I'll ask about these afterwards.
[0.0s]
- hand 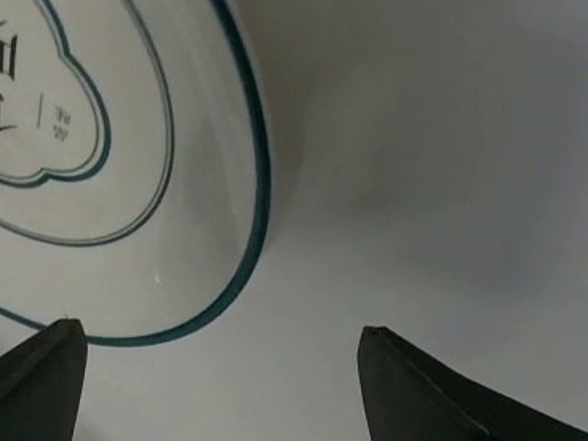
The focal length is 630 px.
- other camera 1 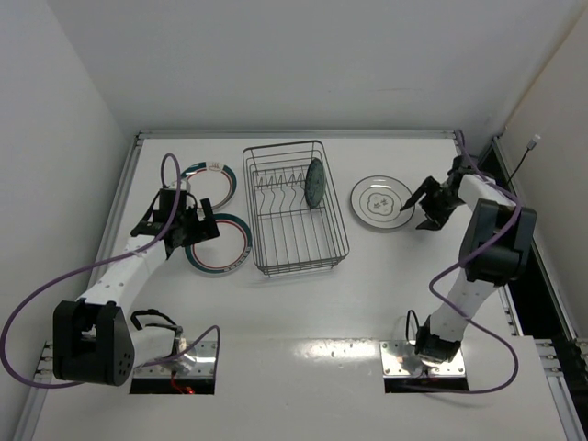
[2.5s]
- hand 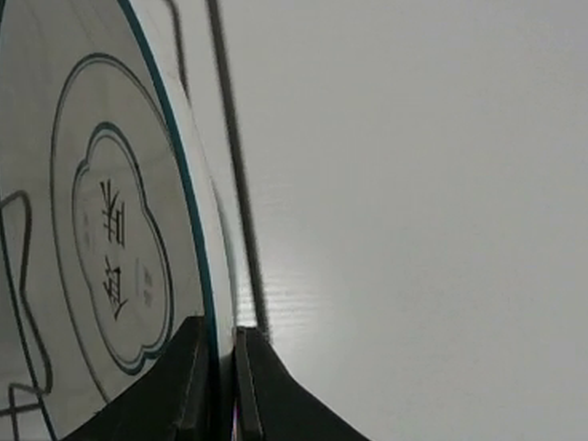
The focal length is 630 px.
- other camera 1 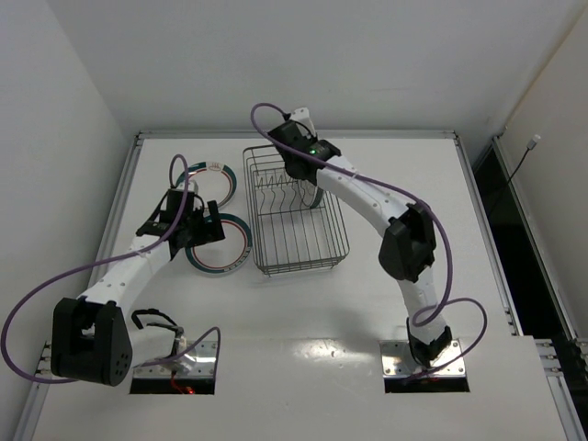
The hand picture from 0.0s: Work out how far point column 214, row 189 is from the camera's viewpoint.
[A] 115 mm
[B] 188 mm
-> B
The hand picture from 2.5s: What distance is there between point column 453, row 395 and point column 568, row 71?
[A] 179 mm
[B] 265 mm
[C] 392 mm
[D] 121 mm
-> B
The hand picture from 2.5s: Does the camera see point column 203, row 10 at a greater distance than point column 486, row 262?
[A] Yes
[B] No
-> B
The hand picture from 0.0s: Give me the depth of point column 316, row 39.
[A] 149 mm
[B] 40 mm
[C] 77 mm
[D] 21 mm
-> A
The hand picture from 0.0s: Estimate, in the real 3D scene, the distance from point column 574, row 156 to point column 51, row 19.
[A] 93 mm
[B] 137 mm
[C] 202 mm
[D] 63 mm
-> B
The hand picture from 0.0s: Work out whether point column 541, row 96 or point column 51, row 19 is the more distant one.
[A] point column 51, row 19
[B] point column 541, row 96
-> A
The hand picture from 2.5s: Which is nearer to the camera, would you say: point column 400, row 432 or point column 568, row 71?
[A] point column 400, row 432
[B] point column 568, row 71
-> A
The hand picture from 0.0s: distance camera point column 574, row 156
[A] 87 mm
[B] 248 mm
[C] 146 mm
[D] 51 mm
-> C
